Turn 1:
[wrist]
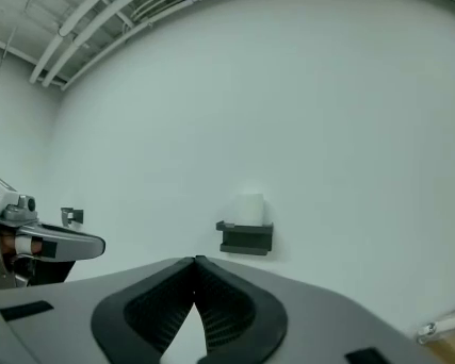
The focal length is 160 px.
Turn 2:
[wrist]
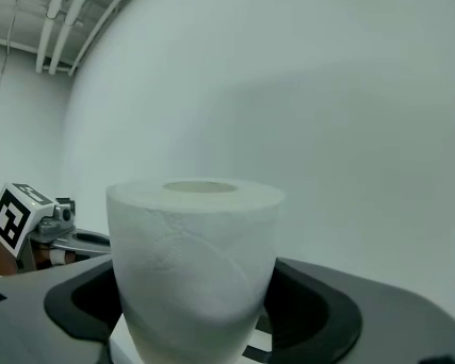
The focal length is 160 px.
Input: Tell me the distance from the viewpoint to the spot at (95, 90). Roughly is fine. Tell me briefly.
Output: 65 centimeters from the camera.
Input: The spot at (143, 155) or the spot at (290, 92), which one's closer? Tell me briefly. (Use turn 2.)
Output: The closer one is the spot at (290, 92).
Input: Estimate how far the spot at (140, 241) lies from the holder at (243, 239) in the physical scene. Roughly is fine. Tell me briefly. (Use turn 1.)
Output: About 47 centimeters.
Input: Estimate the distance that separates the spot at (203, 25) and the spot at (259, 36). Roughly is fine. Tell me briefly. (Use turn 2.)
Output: My estimate is 18 centimeters.
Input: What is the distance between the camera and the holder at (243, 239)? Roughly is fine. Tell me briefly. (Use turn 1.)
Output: 54 centimeters from the camera.
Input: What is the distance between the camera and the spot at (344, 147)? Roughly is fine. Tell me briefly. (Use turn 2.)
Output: That's 19 centimeters.
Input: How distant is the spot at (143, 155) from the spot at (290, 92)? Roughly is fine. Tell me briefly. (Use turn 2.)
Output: roughly 35 centimeters
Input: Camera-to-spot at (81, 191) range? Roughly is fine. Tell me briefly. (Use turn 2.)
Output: 63 centimeters or so.
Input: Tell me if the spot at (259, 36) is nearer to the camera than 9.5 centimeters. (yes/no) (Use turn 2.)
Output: No.
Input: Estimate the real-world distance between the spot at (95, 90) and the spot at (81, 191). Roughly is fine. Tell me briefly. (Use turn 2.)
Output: Best guess: 60 centimeters.
